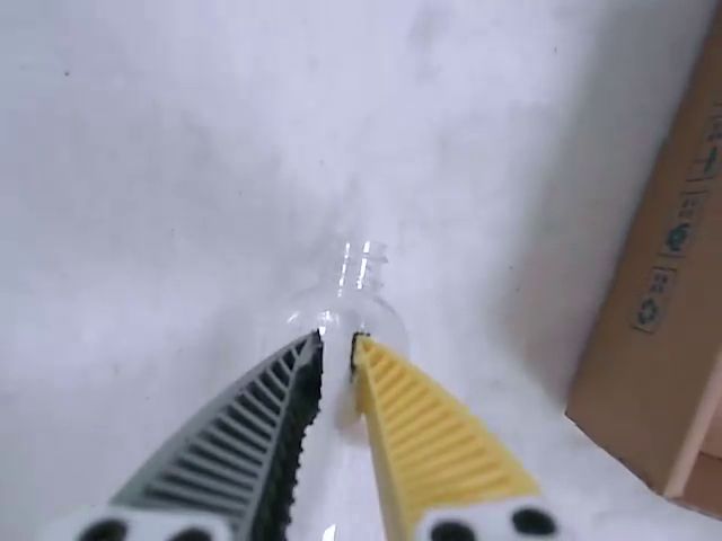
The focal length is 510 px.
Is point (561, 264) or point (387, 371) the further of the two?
point (561, 264)

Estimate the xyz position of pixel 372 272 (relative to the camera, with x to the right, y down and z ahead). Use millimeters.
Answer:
(3, 0, 157)

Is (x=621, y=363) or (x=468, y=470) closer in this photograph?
(x=468, y=470)

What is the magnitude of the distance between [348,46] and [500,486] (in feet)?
0.407

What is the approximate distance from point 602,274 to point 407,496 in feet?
0.361

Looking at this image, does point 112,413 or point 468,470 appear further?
point 112,413

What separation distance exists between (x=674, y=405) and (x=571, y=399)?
0.042 metres

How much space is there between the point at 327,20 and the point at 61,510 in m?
0.169

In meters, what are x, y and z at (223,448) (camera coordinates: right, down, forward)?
(-0.025, 0.031, 0.091)

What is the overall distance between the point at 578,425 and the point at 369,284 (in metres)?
0.077

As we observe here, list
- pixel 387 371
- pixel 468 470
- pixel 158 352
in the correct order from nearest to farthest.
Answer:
pixel 468 470 → pixel 387 371 → pixel 158 352

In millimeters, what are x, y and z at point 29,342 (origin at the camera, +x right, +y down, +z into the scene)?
(-99, 21, 152)

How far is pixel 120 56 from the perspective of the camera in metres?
0.146

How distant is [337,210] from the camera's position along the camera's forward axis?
6.08 inches

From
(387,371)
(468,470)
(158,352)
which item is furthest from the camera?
(158,352)

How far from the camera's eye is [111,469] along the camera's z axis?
0.158 m

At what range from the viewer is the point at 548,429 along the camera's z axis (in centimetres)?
16.7

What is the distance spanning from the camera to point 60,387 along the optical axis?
15.4cm

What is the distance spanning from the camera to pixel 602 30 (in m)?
0.155

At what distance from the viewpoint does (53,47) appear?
0.474 feet

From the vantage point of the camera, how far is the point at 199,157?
0.492 feet

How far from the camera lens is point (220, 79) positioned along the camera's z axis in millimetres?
148

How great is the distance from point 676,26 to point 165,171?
16.2cm
